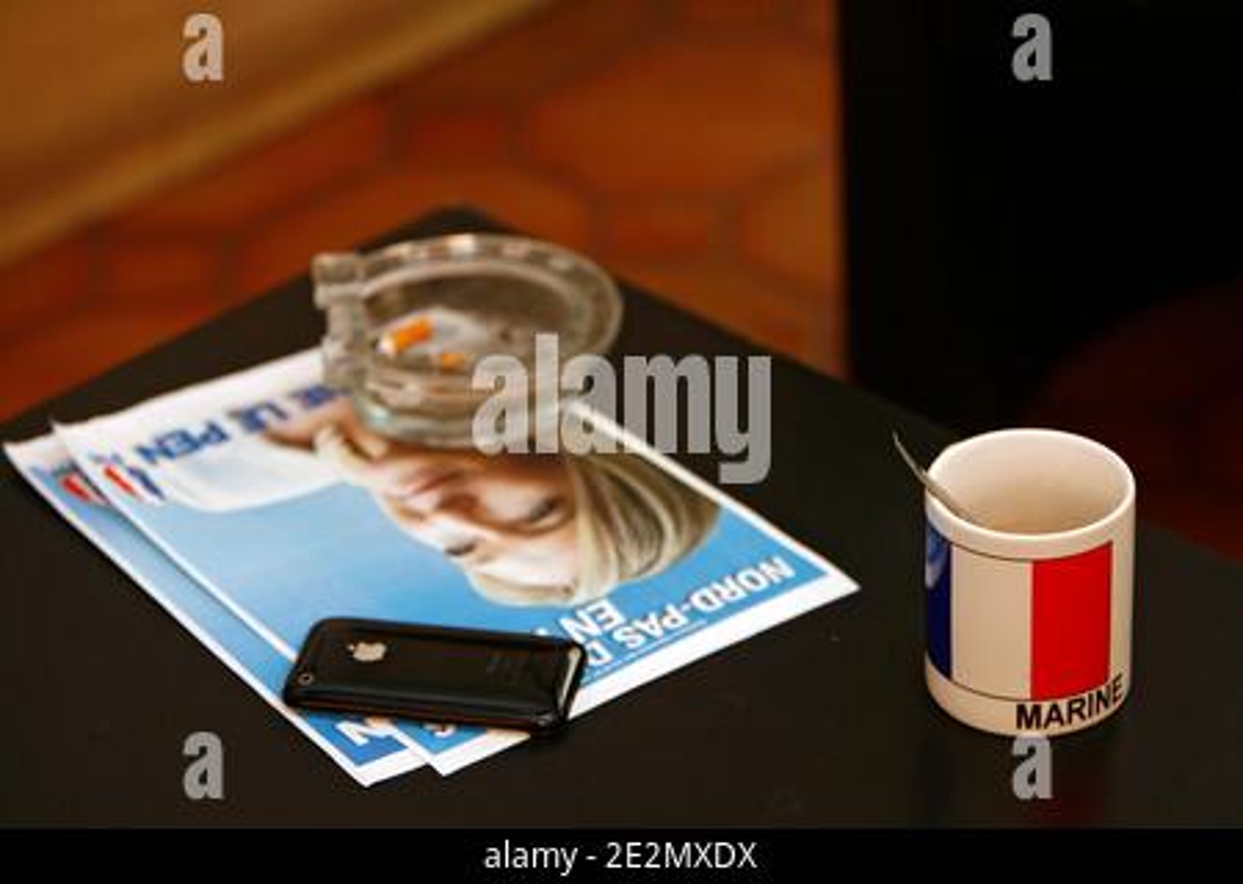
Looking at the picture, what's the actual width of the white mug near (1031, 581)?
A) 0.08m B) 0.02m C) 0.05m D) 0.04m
A)

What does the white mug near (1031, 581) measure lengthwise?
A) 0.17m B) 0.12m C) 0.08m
B)

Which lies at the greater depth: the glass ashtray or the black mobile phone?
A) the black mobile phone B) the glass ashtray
B)

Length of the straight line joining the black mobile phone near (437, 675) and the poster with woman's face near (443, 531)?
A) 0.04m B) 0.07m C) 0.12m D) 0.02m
C)

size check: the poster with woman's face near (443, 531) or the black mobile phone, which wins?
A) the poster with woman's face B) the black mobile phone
A)

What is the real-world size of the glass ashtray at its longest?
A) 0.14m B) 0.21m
A)

